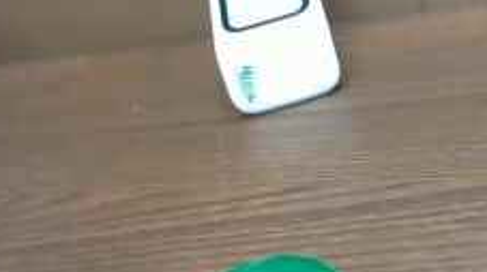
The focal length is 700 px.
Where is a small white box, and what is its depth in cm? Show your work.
Location: (271, 33)
Opposite edges: (215, 50), (326, 16)
Size in the image = sqrt((326 - 215)^2 + (50 - 16)^2) = 116 px
True size: about 8.9 cm
Distance from the camera = focal length * true size / size in the image = 700 * 8.9 / 116 = 53.7 cm
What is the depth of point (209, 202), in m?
0.459
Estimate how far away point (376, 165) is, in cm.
44.9
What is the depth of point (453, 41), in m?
0.583
